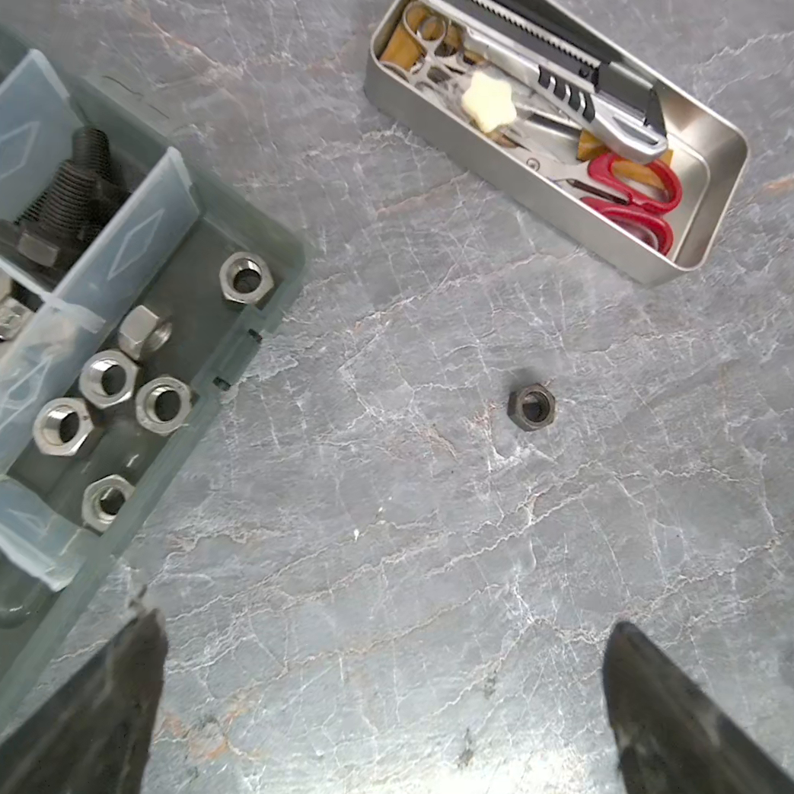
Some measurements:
The metal tin at pixel 704,163: how wide? Answer: Approximately 0.096 meters.
Give me a length estimate for the metal tin at pixel 704,163. Answer: Approximately 0.206 meters.
I need to know which is nearer the camera, the black screw at pixel 67,207 or the black nut at pixel 531,405. Answer: The black screw.
